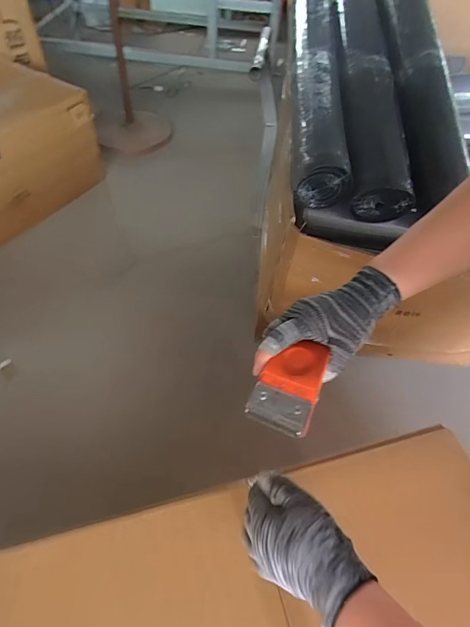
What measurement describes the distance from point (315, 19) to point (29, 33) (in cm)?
200.7

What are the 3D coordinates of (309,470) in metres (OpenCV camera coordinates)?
(0.099, 0.211, 0.517)

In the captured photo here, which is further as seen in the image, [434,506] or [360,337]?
[434,506]

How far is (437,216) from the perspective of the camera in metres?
0.406

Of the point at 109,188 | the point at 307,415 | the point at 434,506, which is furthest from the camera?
the point at 109,188

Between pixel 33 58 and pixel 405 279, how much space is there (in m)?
2.657

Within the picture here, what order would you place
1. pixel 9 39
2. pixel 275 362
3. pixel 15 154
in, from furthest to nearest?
pixel 9 39 → pixel 15 154 → pixel 275 362

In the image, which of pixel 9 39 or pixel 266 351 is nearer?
pixel 266 351

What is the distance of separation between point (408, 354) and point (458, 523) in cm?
59.0

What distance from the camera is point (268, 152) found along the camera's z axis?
129.0cm

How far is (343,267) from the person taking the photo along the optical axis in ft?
2.602

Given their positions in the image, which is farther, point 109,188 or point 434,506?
point 109,188

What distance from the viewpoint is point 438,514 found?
1.634ft

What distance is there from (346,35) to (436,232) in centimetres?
87.4

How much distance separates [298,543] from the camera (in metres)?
0.339

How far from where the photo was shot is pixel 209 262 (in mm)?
1724

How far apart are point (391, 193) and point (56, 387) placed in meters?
1.429

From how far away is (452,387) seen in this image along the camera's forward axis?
4.407 ft

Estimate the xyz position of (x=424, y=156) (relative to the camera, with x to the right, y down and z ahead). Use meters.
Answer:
(0.460, -0.380, 0.936)

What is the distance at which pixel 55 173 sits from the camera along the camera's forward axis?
1.782 meters

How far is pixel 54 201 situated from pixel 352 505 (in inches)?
73.76

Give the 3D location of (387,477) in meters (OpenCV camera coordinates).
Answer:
(0.206, 0.221, 0.520)

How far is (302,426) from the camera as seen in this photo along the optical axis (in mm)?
350
